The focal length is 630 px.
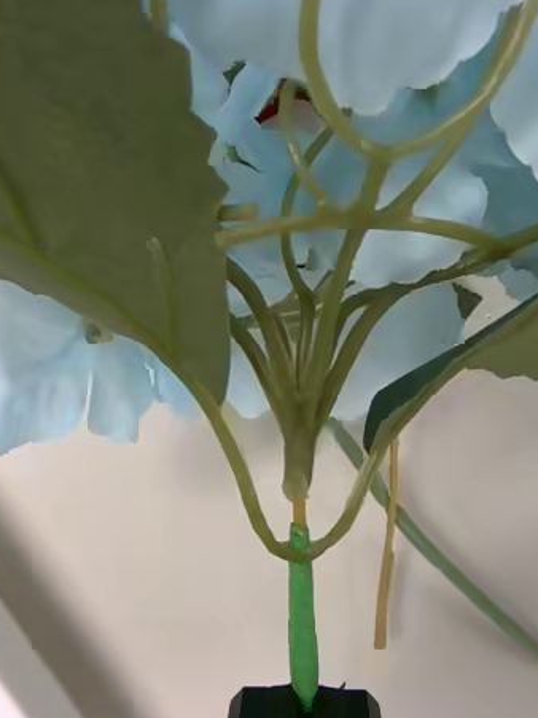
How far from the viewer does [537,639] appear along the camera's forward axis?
23.5 cm

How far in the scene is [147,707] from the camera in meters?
0.242

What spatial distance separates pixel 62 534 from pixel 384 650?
0.134 metres

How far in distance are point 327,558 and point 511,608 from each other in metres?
0.077

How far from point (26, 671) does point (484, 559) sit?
0.570ft

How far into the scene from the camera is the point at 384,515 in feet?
0.782

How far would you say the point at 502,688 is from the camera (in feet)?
0.774

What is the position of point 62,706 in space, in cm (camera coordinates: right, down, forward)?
(-7.4, 12.5, 22.0)

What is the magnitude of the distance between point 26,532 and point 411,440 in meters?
0.154

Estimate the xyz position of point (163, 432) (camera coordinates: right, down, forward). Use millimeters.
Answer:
(-40, 29, 242)

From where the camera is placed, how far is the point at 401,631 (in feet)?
0.780

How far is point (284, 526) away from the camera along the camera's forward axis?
240 mm

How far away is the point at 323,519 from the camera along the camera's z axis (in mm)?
239

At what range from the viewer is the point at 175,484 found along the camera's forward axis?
0.796ft

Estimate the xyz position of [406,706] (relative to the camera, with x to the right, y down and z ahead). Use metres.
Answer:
(0.055, 0.139, 0.238)

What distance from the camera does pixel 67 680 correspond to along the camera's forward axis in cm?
24.4

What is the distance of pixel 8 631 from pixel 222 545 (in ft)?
0.265

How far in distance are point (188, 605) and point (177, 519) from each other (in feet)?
0.113
